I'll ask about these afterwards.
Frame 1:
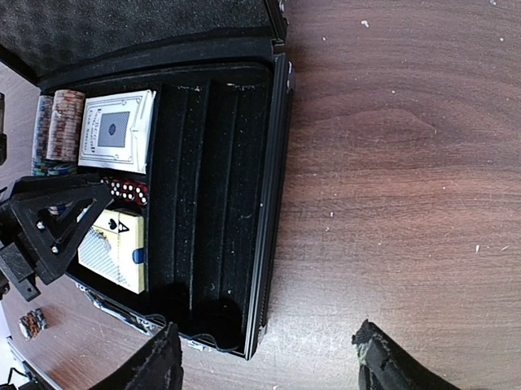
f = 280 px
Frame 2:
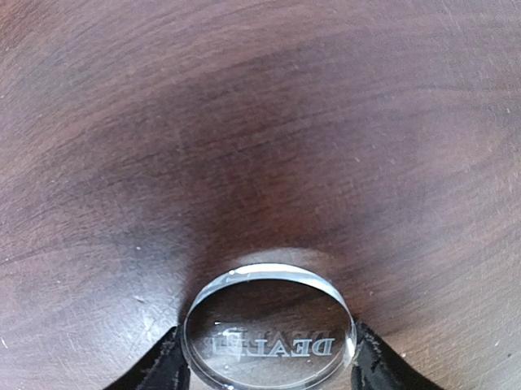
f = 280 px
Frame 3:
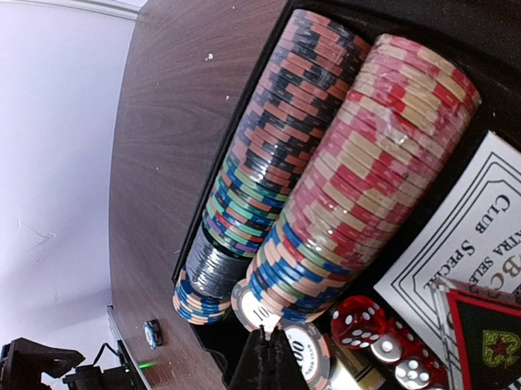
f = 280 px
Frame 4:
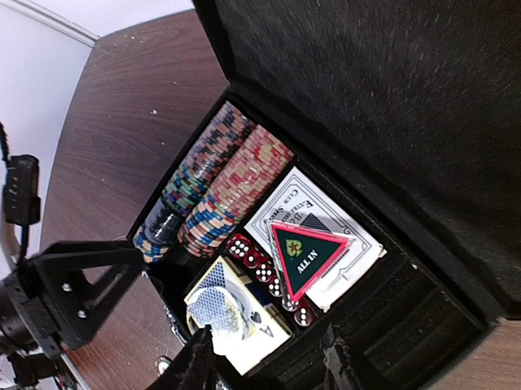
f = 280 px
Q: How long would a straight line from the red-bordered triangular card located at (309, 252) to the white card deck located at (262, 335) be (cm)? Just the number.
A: 8.1
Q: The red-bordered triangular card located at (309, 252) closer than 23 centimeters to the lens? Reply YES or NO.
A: YES.
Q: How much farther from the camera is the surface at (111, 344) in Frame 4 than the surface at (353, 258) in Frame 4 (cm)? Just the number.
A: 16.5
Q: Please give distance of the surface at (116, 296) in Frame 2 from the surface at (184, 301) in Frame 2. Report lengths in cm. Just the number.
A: 2.8
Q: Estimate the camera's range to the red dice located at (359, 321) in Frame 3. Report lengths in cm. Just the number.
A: 8.7
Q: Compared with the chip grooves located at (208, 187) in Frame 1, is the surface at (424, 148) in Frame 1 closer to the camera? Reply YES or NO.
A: YES.
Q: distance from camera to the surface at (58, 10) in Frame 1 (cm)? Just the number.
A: 13.3
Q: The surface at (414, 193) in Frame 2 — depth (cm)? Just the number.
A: 8.4
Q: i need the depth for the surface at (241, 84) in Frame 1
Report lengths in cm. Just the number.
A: 17.9
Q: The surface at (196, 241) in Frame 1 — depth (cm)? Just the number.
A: 18.9
